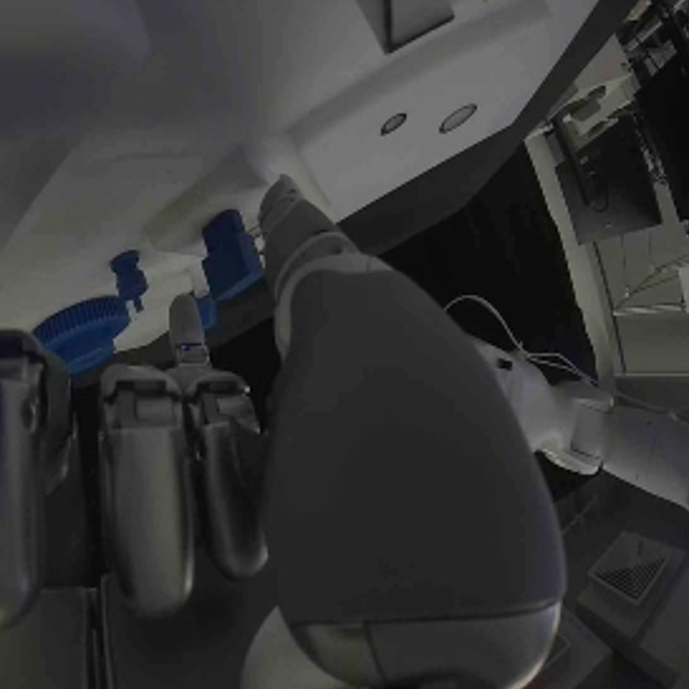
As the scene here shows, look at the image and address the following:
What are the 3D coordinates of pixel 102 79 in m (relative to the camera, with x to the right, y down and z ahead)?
(-0.039, -0.037, 0.040)

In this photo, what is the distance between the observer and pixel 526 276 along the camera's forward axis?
129.1 centimetres

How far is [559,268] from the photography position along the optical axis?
50.15 inches

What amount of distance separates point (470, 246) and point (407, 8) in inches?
53.00

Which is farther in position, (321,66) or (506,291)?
(506,291)

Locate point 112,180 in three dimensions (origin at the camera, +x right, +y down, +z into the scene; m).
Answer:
(-0.068, -0.040, 0.080)

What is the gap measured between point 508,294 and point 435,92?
4.377ft

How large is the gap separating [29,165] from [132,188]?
0.168 feet

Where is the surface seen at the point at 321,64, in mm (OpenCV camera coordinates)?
(-4, -67, 89)

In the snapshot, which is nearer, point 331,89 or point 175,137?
point 175,137

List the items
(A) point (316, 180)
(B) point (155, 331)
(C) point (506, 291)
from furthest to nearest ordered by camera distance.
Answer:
(C) point (506, 291) > (B) point (155, 331) > (A) point (316, 180)

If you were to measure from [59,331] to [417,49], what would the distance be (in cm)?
18.8

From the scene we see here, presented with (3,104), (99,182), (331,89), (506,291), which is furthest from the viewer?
(506,291)

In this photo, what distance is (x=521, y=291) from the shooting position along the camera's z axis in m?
1.295

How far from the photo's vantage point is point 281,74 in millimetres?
84

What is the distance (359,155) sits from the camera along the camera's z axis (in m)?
0.149

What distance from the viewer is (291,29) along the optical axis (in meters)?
0.070

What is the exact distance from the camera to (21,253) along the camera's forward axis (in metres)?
0.076

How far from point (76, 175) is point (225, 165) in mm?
55

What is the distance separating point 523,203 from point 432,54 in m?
1.434

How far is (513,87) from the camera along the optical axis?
15.9cm

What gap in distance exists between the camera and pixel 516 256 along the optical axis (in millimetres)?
1295

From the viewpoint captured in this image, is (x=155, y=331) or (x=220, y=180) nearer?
(x=220, y=180)
